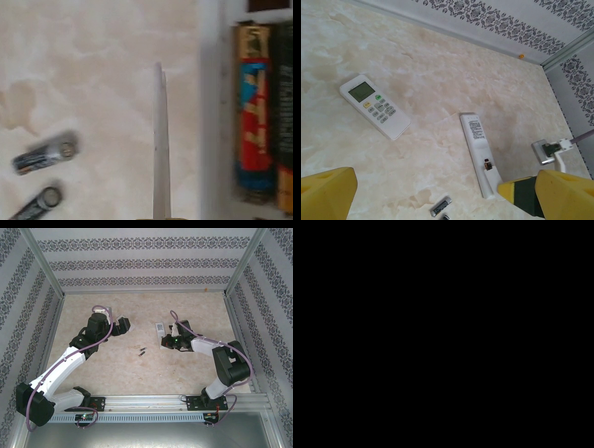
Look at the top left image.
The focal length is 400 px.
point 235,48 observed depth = 101 mm.
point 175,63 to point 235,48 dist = 40 mm.
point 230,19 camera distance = 101 mm.
